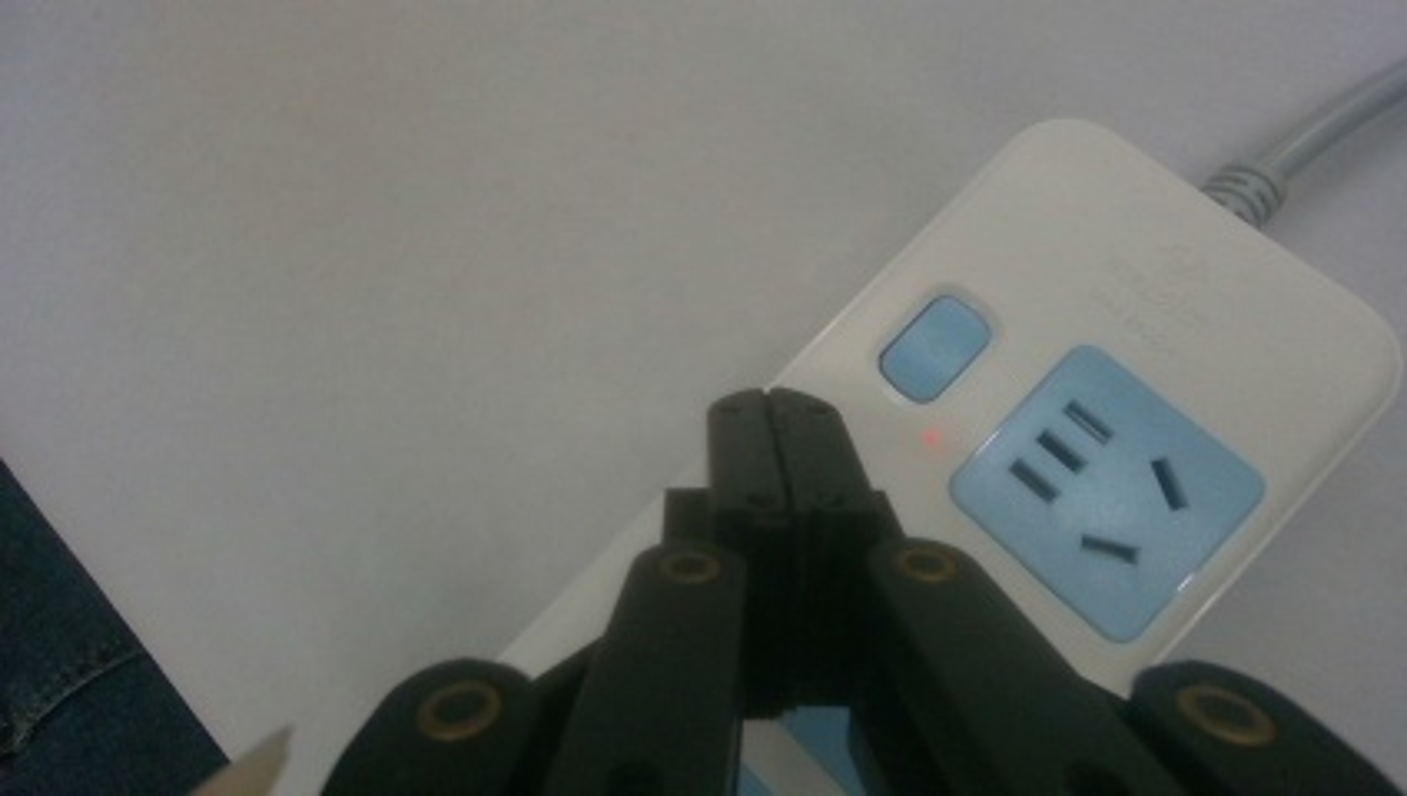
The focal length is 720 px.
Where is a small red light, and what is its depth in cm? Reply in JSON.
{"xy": [934, 439], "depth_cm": 11.5}
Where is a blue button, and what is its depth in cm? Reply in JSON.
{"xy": [937, 346], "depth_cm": 11.8}
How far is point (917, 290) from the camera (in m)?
0.12
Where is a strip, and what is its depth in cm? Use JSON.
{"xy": [1159, 263], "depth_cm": 11.7}
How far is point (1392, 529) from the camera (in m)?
0.13
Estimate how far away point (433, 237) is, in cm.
16.8
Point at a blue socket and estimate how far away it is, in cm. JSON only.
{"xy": [1106, 492], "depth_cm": 10.9}
